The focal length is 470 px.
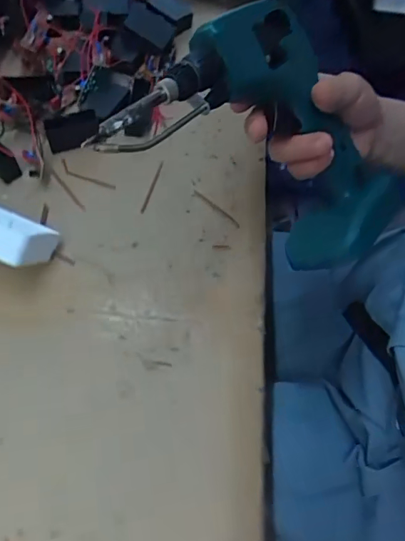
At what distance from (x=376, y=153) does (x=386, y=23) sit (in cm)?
106.3

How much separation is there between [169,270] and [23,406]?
0.488 ft

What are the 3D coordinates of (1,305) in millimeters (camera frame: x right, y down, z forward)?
(-155, 27, 357)

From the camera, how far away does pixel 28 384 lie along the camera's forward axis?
0.33 meters

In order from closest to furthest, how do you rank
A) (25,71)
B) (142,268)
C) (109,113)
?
1. (142,268)
2. (109,113)
3. (25,71)

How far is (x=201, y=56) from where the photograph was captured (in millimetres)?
270

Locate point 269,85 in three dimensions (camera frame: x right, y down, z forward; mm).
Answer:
(44, -121, 304)

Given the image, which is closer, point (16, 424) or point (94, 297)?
point (16, 424)

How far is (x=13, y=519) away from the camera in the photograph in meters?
0.30

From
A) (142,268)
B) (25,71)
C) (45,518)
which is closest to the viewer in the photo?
(45,518)

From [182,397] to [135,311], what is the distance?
0.08 meters

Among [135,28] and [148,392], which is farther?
[135,28]

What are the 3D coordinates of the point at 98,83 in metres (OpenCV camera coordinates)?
(-0.103, -0.186, 0.457)

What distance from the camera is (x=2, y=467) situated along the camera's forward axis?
1.013ft

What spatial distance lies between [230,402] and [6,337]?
0.564 feet

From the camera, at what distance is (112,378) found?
13.31 inches

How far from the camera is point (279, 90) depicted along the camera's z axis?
31.0 cm

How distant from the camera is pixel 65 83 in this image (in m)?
0.47

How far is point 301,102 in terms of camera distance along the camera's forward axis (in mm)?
323

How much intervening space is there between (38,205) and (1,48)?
0.625 ft

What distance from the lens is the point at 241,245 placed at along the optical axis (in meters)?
0.40

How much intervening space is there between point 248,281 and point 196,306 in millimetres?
49
